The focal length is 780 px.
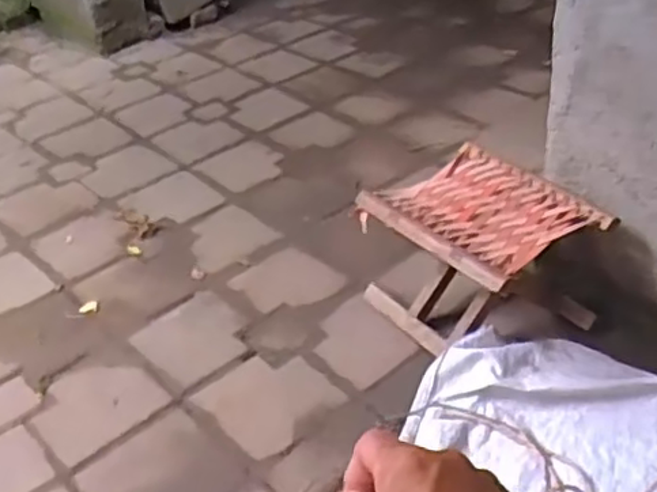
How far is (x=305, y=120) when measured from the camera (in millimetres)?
2077

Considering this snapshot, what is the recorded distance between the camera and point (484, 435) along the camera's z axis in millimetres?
1166

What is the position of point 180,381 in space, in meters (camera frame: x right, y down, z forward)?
(-0.248, 0.227, 1.309)

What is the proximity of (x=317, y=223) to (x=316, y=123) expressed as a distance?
19.21 inches

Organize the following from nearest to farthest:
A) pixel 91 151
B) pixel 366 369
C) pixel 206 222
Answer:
pixel 366 369, pixel 206 222, pixel 91 151

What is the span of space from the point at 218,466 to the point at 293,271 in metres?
0.467

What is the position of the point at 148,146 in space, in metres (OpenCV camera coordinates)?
(-0.464, -0.259, 2.027)

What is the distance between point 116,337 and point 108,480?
1.024 feet

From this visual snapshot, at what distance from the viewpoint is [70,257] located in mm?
1649

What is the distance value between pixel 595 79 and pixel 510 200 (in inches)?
9.16

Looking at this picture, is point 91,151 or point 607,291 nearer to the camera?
point 607,291

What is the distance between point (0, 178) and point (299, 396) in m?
1.112

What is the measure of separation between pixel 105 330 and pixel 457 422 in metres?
0.660

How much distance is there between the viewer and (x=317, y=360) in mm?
1328

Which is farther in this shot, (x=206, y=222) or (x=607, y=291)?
(x=206, y=222)

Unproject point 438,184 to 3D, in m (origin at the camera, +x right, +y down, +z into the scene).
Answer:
(0.187, -0.105, 1.317)

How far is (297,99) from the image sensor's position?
220.1 cm

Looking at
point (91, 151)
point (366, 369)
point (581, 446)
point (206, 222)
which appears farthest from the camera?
point (91, 151)

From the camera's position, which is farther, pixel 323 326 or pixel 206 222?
pixel 206 222

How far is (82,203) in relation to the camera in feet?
6.014

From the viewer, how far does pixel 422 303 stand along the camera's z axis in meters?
1.365

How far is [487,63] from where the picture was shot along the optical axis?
2.328m

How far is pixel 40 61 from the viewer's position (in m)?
2.637
